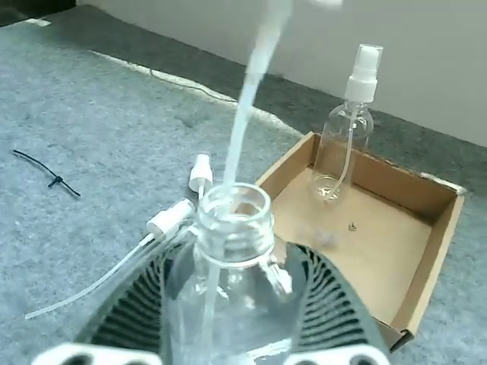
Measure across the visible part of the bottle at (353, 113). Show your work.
Real size ≈ 14.5 cm
Opposite edges: (320, 199), (379, 47)
Size in the image = √((379 - 320)² + (199 - 47)²) = 163 px
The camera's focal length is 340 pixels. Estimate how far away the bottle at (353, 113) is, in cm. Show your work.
Distance = focal length · real size / size in the image = 340 · 14.5 / 163 = 30.2 cm
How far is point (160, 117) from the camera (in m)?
0.43
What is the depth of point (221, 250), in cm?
9.8
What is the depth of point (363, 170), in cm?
34.3
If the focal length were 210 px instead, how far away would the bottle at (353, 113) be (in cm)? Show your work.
Distance = focal length · real size / size in the image = 210 · 14.5 / 163 = 18.7 cm
